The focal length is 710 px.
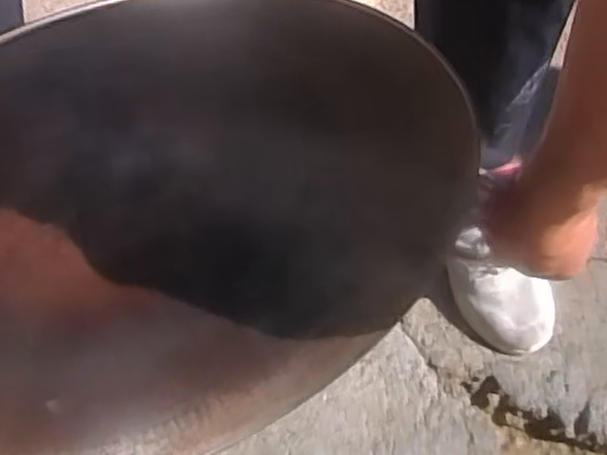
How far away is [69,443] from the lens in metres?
0.57

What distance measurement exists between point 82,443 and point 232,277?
194 millimetres

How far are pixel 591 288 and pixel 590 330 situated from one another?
6.1 centimetres

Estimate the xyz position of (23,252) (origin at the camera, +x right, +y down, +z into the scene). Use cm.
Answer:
(-20.6, 2.0, 53.3)

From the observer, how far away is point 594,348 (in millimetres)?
785

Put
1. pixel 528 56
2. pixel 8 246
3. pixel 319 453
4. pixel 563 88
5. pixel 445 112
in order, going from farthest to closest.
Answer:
1. pixel 319 453
2. pixel 528 56
3. pixel 8 246
4. pixel 445 112
5. pixel 563 88

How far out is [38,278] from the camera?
0.55 metres

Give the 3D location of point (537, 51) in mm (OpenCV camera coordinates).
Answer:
(187, -139, 578)

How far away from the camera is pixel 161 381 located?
0.61 m

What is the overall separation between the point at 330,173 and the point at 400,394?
14.27 inches

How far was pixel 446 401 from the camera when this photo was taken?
76.9 cm

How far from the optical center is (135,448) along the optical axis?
1.972 feet

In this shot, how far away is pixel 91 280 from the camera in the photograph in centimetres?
57.7

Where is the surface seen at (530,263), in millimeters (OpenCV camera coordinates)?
(147, 24, 459)

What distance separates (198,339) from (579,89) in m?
0.40

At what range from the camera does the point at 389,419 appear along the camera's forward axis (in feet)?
2.47

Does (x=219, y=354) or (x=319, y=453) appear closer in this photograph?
(x=219, y=354)

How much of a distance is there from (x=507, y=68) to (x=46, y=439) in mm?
472

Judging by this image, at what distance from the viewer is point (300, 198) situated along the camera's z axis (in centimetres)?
50.3

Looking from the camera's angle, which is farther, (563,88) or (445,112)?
(445,112)

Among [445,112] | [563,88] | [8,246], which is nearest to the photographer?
[563,88]

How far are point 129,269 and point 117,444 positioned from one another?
16.2 centimetres

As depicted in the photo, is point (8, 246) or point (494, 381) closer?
point (8, 246)
